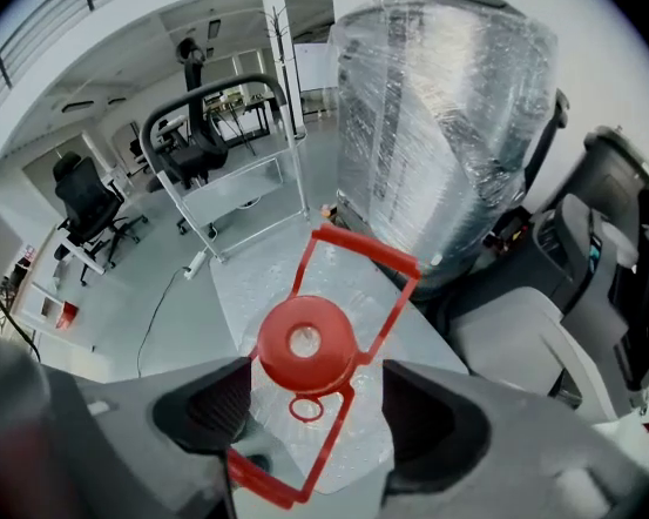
[request] Distance of point (261, 285) from the lens? Reply in plain English.
[reply] Point (261, 285) lies at roughly 709 mm from the camera.
[request] Quick one: depth of point (366, 183)? Reply in plain English.
[reply] The range from the camera to point (366, 183) is 656 mm.
[request] is point (259, 248) closer than 500 mm to the camera
[reply] No.
